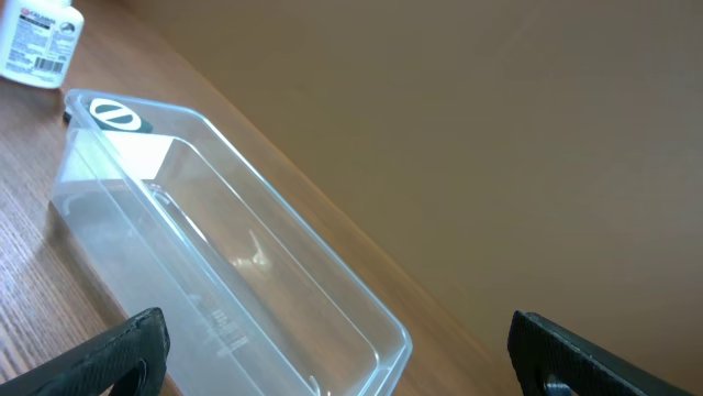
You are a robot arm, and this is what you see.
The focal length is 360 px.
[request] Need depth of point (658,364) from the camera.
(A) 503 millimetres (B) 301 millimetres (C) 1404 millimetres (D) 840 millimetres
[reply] A
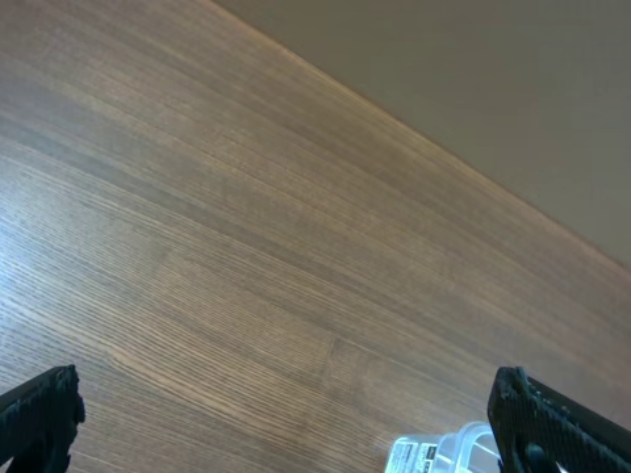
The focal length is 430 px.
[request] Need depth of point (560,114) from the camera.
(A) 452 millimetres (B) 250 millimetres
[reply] A
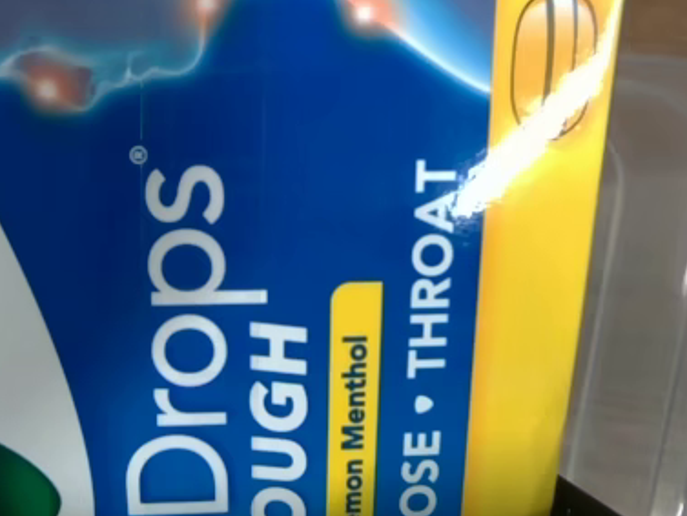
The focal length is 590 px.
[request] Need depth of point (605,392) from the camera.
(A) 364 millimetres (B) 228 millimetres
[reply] B
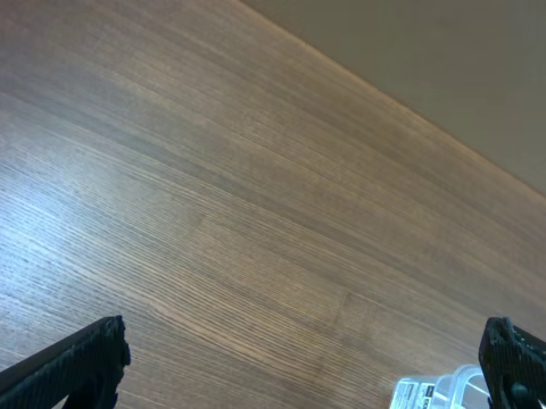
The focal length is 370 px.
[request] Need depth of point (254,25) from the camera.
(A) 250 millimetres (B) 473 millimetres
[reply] B
